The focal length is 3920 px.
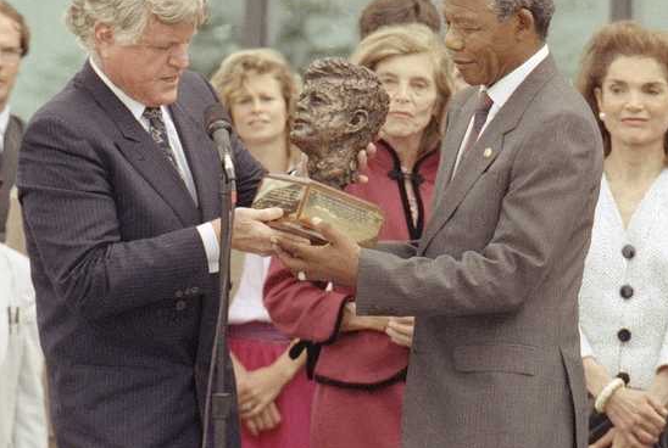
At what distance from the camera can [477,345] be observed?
9.30 meters

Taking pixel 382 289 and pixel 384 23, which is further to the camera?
pixel 384 23

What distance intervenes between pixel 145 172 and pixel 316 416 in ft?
8.51

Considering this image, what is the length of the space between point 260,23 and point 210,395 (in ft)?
38.9

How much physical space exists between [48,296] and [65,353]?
6.7 inches

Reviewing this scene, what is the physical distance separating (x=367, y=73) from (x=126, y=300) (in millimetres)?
1281

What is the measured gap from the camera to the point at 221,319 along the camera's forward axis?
878 cm

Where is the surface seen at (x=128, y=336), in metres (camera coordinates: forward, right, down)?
(9.30, -0.49, 0.27)

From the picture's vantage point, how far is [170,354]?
939cm

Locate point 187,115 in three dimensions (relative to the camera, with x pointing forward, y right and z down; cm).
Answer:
(995, -37, -28)

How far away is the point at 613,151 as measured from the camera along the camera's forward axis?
12620 millimetres

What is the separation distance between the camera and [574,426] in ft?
30.7

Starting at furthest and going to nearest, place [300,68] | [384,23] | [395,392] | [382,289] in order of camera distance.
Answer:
[300,68]
[384,23]
[395,392]
[382,289]

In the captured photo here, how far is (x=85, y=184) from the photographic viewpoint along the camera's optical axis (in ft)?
30.2

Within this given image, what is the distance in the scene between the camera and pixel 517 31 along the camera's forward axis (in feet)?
31.1

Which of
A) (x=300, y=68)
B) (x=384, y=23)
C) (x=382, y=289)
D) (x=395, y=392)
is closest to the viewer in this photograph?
(x=382, y=289)

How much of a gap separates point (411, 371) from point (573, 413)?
0.49 metres

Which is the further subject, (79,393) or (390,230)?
(390,230)

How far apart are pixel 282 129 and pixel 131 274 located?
556 centimetres

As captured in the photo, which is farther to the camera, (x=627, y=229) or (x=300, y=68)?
(x=300, y=68)

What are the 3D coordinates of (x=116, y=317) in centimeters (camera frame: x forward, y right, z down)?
(928, -51, 22)

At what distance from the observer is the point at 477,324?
30.6ft

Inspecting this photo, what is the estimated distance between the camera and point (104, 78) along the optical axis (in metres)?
9.55
